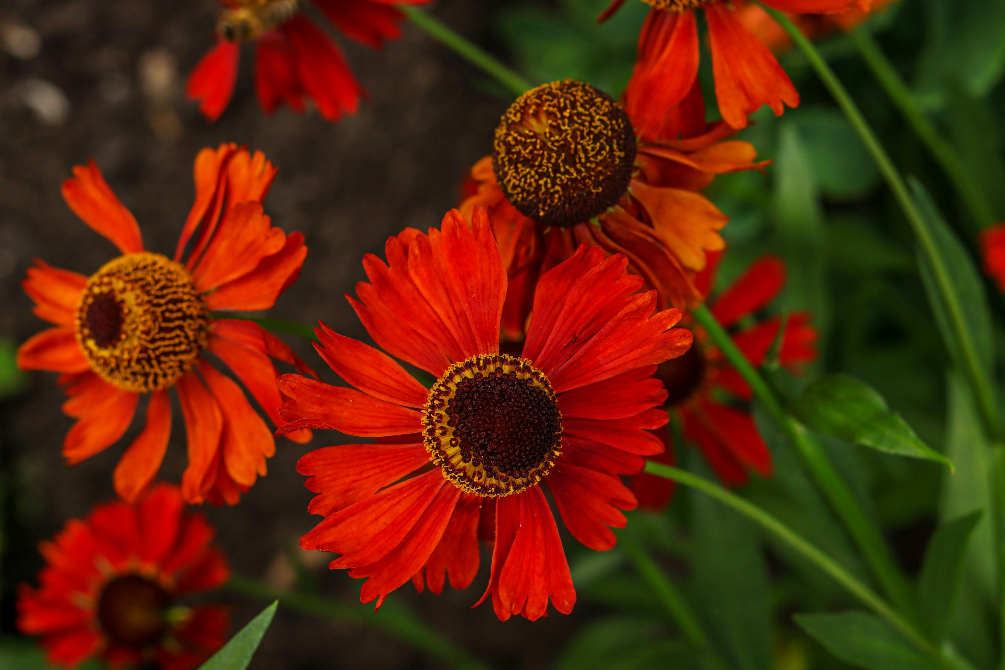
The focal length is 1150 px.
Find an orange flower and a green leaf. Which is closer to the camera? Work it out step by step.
Orange flower: pixel (481, 419), depth ≈ 16.0 cm
Green leaf: pixel (959, 284), depth ≈ 21.3 cm
Depths: 16.0 < 21.3
Closer to the camera: orange flower
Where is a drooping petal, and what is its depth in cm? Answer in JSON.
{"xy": [345, 409], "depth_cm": 15.8}
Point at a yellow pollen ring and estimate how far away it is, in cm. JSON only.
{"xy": [493, 425], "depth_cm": 15.9}
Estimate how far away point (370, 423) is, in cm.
16.1
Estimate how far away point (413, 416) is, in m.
0.17
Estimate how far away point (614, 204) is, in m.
0.17
